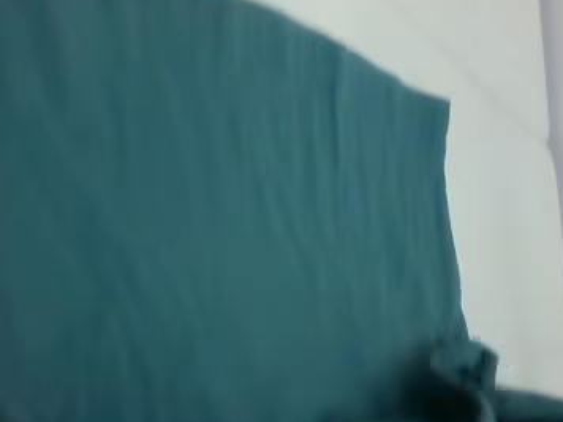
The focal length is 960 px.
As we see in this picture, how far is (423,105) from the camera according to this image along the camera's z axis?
643 millimetres

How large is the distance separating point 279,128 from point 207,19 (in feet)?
0.217

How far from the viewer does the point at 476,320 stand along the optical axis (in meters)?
0.688

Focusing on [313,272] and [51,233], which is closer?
[51,233]

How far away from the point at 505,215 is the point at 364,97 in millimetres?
268

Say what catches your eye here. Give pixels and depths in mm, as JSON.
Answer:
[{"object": "shirt", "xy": [117, 248], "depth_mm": 350}]

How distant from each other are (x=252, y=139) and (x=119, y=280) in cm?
12.2

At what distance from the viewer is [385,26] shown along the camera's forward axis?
0.627 meters

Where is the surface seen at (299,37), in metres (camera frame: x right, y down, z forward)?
(0.009, -0.090, 0.507)

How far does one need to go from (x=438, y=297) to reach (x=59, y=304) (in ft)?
1.089

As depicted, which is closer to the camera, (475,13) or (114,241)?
(114,241)

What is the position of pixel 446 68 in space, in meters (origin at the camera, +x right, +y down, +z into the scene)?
(0.120, -0.103, 0.722)

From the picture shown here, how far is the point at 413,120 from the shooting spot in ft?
2.056

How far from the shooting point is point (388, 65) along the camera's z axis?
62.3 cm

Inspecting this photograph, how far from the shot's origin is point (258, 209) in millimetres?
437

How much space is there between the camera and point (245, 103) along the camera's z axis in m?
0.446

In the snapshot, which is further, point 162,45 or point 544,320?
point 544,320

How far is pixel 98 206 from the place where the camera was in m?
0.344
